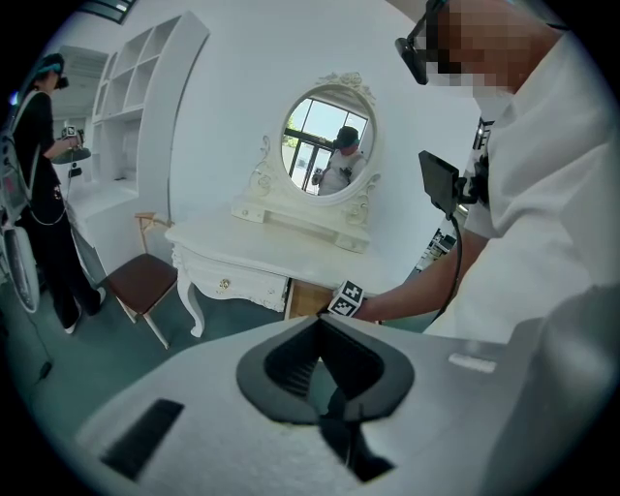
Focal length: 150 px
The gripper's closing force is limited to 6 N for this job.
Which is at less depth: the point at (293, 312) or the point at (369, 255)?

the point at (293, 312)

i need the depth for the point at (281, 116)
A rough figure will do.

559 mm

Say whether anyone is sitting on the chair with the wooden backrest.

No, it's empty.

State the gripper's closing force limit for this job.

6 N

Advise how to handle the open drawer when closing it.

Push its front gently and evenly, after making sure the person's hand is clear.

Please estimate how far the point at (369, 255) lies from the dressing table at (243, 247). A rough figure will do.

648 mm

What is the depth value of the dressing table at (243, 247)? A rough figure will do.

505 mm

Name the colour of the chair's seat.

Dark brown

